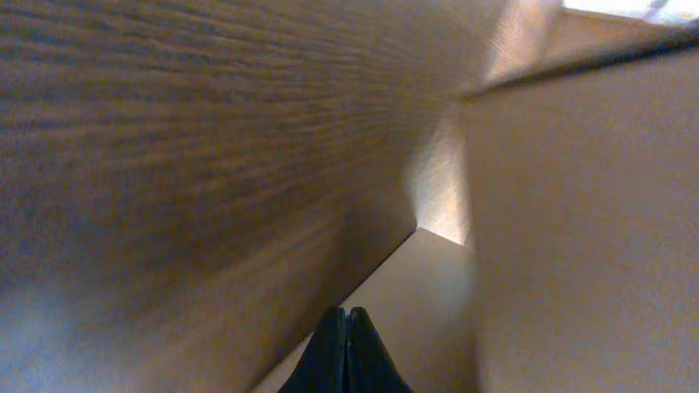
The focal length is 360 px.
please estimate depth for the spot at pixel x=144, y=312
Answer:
7.9 centimetres
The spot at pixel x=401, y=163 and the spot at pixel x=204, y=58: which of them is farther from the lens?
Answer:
the spot at pixel x=401, y=163
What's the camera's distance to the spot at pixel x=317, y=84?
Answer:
10.2 centimetres
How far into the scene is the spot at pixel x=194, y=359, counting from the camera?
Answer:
10.1 centimetres
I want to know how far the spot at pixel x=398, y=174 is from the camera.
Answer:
19.1 centimetres
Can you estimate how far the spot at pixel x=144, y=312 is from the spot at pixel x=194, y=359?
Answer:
3.0 centimetres
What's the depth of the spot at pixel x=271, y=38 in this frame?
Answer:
8.1 centimetres
